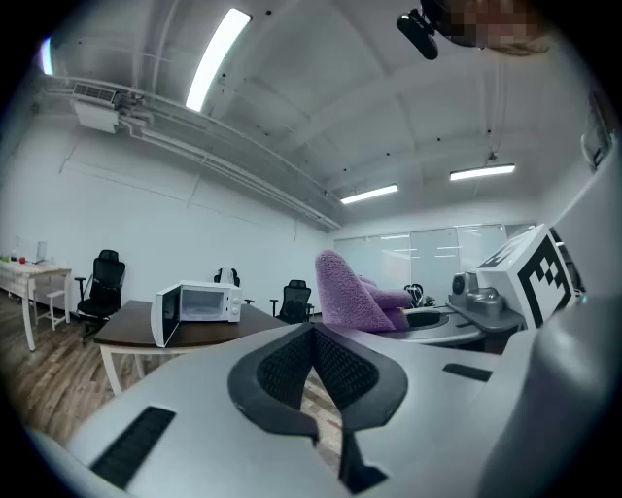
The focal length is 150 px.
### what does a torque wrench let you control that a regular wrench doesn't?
It lets you tighten a fastener to a specific torque.

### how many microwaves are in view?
one

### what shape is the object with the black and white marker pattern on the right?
It's shaped like a cube.

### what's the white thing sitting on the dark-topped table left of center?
It's a white microwave with its door open.

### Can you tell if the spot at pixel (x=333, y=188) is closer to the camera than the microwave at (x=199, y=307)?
No.

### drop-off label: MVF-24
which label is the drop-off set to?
MVF-24

